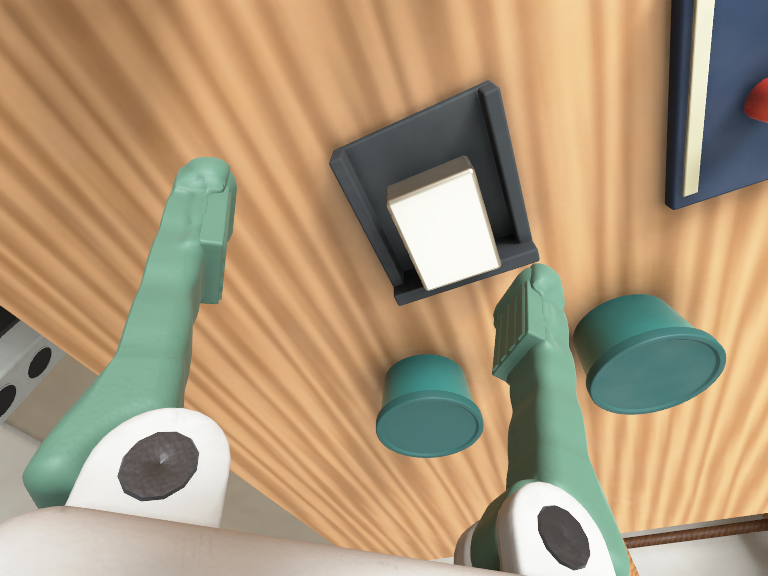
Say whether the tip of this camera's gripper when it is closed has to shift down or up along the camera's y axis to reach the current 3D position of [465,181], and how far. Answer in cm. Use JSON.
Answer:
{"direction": "up", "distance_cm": 4.6}

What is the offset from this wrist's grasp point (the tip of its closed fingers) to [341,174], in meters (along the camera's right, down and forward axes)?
(-0.026, -0.059, 0.105)

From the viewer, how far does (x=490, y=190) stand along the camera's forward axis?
265 mm

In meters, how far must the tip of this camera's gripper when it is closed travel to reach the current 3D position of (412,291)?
0.151

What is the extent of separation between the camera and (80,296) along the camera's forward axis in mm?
336

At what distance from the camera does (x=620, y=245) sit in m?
0.302

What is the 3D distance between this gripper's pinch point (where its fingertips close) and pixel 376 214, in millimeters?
147

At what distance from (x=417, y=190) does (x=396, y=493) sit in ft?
1.704

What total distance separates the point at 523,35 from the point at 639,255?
0.200 metres

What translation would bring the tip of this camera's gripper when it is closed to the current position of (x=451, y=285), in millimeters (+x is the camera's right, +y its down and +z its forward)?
(52, 13, 144)

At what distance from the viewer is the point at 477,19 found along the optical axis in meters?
0.211

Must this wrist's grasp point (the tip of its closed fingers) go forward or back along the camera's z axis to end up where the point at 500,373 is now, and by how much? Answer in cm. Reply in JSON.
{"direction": "back", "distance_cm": 1.7}

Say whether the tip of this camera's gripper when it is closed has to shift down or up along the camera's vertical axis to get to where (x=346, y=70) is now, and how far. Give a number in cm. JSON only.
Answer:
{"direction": "up", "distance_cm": 11.8}

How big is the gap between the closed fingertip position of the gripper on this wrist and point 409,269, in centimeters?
17.2

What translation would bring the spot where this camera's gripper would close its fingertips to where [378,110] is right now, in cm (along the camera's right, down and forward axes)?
(-0.2, -10.0, 10.5)

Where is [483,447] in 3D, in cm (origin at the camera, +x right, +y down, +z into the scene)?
(13.2, 21.2, 49.3)

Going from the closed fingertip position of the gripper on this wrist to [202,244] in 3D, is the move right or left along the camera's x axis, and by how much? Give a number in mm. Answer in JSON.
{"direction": "left", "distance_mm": 43}

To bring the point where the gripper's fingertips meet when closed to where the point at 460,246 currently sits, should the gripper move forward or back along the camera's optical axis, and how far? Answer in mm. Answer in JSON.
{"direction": "forward", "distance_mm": 105}

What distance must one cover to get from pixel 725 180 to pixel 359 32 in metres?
0.263

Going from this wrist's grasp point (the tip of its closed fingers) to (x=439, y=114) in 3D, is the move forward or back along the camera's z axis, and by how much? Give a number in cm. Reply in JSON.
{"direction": "forward", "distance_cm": 9.9}
